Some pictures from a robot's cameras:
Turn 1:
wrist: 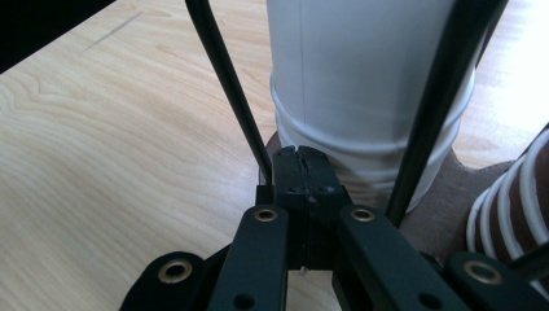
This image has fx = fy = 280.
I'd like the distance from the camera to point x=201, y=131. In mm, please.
212
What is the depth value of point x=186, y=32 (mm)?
306
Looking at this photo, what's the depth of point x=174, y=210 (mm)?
175
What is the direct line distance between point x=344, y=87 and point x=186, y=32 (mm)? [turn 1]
275
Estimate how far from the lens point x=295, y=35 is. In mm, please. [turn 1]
81
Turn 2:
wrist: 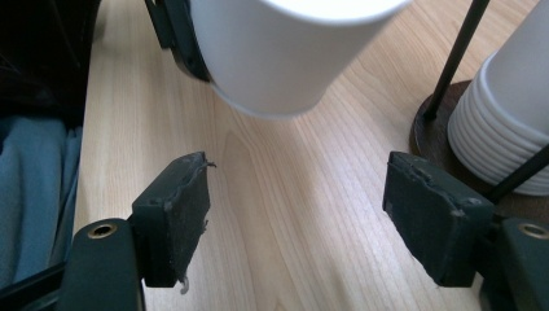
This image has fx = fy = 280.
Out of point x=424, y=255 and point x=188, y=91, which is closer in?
point x=424, y=255
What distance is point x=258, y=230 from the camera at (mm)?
182
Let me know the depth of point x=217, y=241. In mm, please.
181
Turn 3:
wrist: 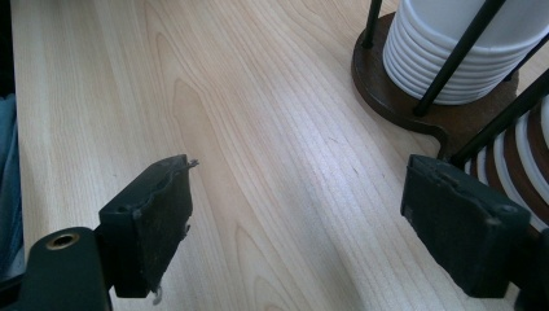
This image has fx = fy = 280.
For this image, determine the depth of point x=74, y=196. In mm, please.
187
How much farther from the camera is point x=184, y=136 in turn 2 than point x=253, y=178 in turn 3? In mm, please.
49
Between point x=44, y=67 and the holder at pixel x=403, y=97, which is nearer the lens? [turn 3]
holder at pixel x=403, y=97
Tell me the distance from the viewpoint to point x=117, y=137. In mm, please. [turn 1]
225
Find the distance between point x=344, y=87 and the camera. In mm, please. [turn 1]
83
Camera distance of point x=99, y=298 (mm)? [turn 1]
151
